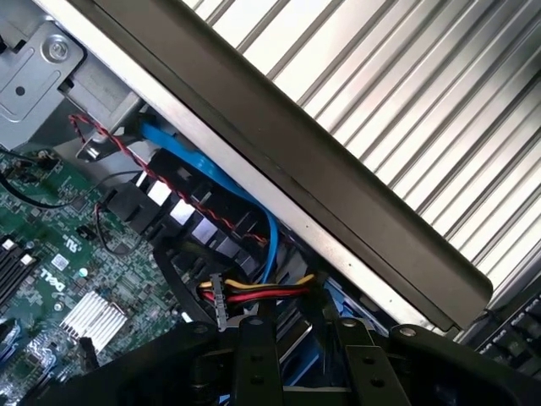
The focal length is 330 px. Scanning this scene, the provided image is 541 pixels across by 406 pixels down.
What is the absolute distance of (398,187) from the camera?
1.118ft

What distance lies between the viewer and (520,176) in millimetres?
340

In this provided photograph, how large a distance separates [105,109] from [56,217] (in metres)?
0.144

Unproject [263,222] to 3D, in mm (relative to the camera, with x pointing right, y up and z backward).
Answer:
(-5, -11, -228)

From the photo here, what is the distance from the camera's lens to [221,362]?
0.323 feet

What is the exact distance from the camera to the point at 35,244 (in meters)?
0.310

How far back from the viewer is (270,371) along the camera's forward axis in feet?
0.260

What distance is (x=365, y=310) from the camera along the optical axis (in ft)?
0.594

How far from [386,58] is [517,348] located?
30.7 cm

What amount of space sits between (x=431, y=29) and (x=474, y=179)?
0.158 metres

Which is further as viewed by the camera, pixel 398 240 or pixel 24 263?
pixel 24 263

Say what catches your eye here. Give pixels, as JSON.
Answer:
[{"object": "blue data cable", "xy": [218, 175]}]

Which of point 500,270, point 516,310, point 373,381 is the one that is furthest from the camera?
point 500,270

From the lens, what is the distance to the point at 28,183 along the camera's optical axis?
0.306 meters

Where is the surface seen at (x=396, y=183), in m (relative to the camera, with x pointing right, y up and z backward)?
(0.130, 0.023, -0.340)

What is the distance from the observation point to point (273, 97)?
6.31 inches

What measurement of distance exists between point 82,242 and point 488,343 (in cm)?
40.6

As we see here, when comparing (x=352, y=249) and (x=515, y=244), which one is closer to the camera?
(x=352, y=249)
